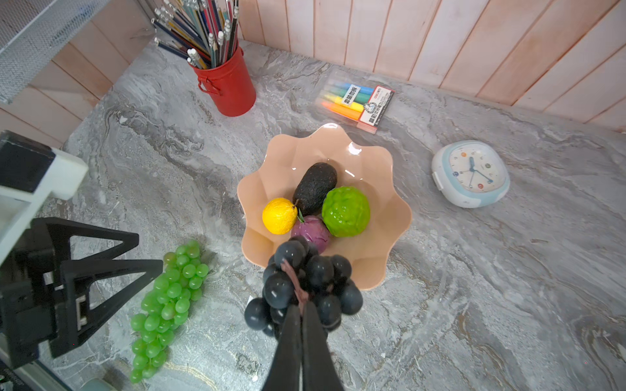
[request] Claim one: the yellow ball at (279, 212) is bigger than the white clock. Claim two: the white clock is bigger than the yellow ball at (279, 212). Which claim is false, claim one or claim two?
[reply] Claim one.
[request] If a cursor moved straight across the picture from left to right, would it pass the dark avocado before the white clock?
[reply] Yes.
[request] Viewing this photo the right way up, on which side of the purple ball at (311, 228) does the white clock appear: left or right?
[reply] Right.
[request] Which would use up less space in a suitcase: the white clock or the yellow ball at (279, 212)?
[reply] The yellow ball.
